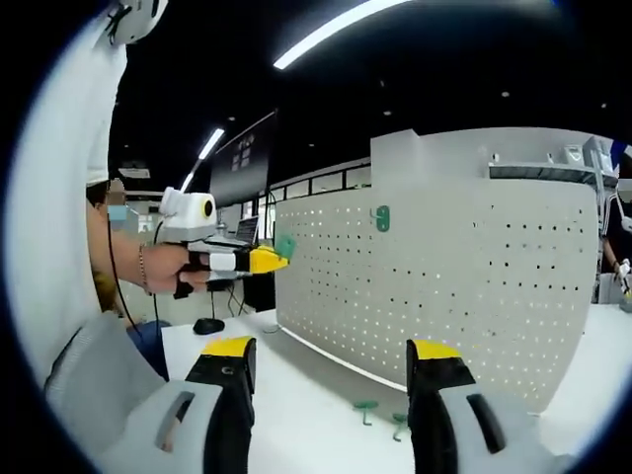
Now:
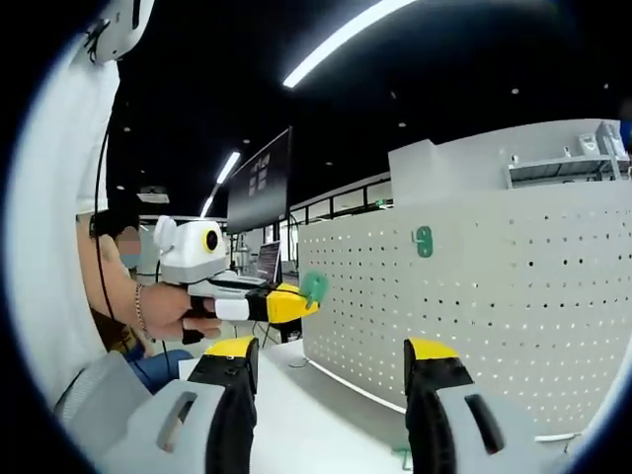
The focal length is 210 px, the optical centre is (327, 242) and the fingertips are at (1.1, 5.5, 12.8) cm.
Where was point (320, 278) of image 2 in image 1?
[290, 241]
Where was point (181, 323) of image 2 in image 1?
[177, 276]
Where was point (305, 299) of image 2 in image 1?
[278, 256]
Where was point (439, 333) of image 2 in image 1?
[402, 298]
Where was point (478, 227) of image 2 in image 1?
[445, 208]
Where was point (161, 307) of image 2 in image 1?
[163, 262]
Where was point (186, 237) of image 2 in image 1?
[189, 204]
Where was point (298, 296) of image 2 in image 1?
[273, 254]
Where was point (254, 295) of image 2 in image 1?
[240, 251]
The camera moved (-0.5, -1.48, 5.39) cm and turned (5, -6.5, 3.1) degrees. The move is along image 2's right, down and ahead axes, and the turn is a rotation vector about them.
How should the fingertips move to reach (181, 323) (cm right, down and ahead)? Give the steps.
Match in image 1: (177, 276)
Lens distortion: large, but it has little effect on this depth
With the camera's turn undone = (177, 276) rotated by (-5, 6.5, -3.1) degrees = (210, 299)
Shift in x = 210 - 181 = 29 px
Pixels from centre = 210 - 327 = -117 px
Depth = (focal length * move right - pixels from centre * move ahead) / shift = (210 * (-0.5) - (-117) * 5.39) / 29 = (-105 - (-630.63)) / 29 = 525.63 / 29 = 18.1 cm
Right of the camera: about -16.6 cm
Down from the camera: about 9.1 cm
From the fingertips = (right, down, depth) - fingertips = (-16.6, 9.1, 18.1) - (1.1, 5.5, 12.8) = (-17.7, 3.6, 5.3) cm
Between the fingers? no
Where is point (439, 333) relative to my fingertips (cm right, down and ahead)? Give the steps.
Match in image 1: (402, 298)
Lens distortion: too large to triangulate
Depth: about 25.1 cm
Right of the camera: about 16.2 cm
Down from the camera: about 13.1 cm
From the fingertips = (right, down, depth) - fingertips = (16.2, 13.1, 25.1) - (1.1, 5.5, 12.8) = (15.1, 7.6, 12.3) cm
Between the fingers? no
